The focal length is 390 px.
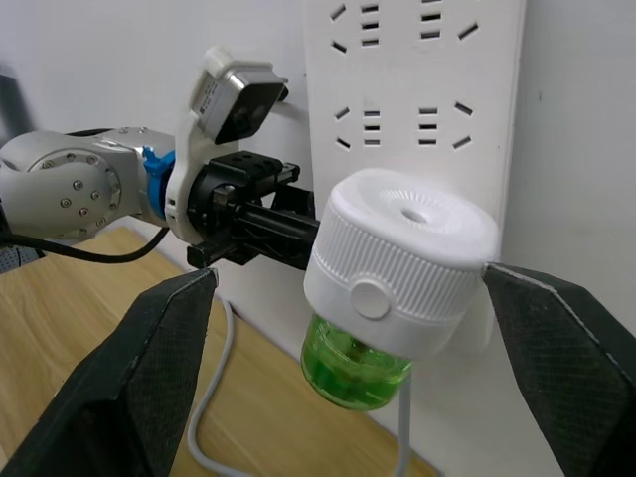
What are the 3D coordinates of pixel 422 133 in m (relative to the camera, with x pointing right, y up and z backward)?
(0.045, 0.046, -0.166)

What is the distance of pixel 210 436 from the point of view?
1.176ft

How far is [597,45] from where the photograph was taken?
0.505 ft

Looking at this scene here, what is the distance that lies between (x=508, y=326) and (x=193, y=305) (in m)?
0.073

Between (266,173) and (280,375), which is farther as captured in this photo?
(280,375)

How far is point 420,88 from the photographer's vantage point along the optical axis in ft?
0.525

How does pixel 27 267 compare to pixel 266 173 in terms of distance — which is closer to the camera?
pixel 266 173

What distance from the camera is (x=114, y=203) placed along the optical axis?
0.236 m

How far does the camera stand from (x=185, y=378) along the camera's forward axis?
82 millimetres

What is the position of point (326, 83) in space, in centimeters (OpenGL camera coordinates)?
(0.4, 7.4, -18.3)

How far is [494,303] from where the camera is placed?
0.099 meters

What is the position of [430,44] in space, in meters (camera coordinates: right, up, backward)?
(0.045, 0.078, -0.151)

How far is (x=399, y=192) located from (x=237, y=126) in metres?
0.096

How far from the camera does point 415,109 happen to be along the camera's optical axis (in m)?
0.164

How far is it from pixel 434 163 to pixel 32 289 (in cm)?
58.2

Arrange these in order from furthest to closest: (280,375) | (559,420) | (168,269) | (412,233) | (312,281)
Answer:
(168,269)
(280,375)
(312,281)
(412,233)
(559,420)

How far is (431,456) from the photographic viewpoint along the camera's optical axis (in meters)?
0.312

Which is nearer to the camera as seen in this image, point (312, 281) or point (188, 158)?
point (312, 281)

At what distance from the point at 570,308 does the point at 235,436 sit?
1.170 ft

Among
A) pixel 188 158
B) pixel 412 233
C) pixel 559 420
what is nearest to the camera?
pixel 559 420

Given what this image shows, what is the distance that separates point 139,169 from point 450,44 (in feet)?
0.618

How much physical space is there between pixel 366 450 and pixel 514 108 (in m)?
0.316

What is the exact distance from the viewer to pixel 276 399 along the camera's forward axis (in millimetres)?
393
